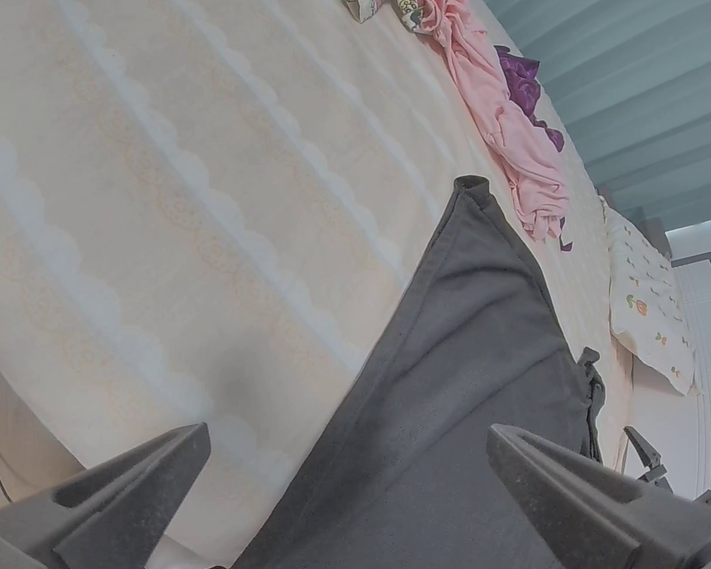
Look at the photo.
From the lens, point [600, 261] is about 0.73m away.
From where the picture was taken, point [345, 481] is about 0.15m away.
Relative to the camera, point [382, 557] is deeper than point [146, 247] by 0.04m.
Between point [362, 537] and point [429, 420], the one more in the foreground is point [362, 537].
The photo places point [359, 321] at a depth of 0.19m.
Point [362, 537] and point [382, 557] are 0.03m apart.
